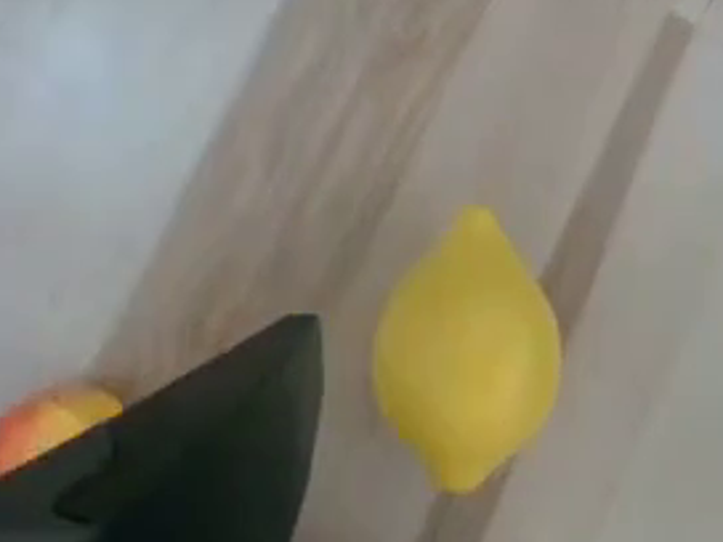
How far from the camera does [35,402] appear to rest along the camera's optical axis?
0.203 meters

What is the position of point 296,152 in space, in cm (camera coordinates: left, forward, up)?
(1.5, 21.8, 3.0)

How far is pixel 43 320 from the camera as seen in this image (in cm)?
22.0

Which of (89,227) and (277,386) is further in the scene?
(89,227)

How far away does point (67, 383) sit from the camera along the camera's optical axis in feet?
0.727

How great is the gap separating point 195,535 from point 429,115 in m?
0.160

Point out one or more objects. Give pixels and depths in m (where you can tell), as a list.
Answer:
- yellow lemon (463,349): 0.187 m
- small orange-red fruit (35,431)

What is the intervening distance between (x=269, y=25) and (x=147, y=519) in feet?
0.555

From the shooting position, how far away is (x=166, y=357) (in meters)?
0.222

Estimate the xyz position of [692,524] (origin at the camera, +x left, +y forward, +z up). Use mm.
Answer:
(-90, 230, -69)

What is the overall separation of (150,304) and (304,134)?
5.6 centimetres

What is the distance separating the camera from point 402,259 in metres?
0.221

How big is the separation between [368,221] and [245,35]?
0.180ft

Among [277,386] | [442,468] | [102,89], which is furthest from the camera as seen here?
[102,89]

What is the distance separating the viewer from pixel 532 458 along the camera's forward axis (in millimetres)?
227

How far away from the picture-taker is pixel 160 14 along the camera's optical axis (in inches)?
8.43

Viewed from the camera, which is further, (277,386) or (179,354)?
(179,354)

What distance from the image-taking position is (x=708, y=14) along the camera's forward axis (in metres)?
0.217
